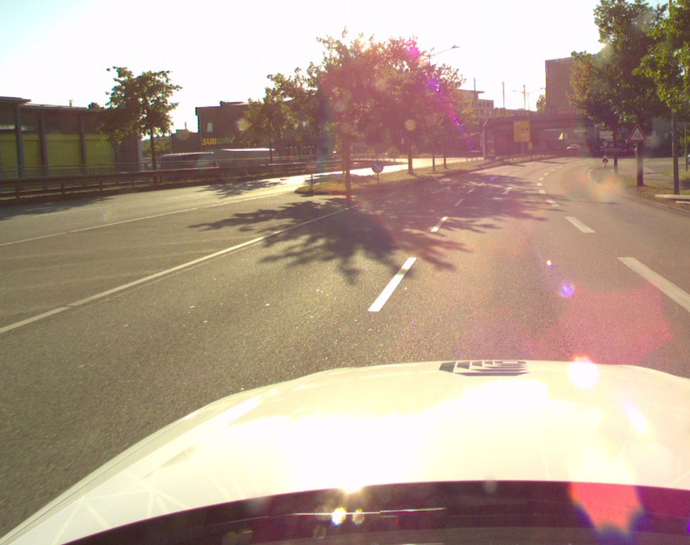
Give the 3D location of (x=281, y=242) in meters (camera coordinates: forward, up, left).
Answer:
(10.53, 0.59, 1.08)

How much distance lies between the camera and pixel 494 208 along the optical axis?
16138 millimetres

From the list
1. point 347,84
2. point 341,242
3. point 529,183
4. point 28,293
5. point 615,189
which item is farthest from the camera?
point 529,183

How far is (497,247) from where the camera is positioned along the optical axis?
29.7ft

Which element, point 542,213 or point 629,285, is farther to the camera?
point 542,213

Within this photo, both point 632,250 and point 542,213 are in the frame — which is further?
point 542,213

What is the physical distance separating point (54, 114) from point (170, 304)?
136ft

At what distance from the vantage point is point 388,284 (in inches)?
264

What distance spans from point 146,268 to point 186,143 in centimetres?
5656

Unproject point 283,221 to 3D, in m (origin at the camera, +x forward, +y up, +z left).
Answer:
(14.01, 1.28, 1.40)

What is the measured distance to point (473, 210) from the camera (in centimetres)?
1534

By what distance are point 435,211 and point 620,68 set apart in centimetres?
1219

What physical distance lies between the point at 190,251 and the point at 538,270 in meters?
5.78

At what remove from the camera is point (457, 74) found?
36.4 m

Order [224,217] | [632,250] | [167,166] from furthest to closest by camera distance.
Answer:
[167,166] > [224,217] > [632,250]

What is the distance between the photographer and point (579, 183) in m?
28.1

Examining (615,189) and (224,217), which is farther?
(615,189)

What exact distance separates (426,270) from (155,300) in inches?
126

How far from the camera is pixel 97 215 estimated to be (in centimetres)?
1683

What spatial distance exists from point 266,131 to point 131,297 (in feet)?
113

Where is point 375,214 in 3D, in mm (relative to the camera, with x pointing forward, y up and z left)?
(15113, 1586, -893)

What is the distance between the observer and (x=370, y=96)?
23.2 metres

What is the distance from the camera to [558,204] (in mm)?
16616
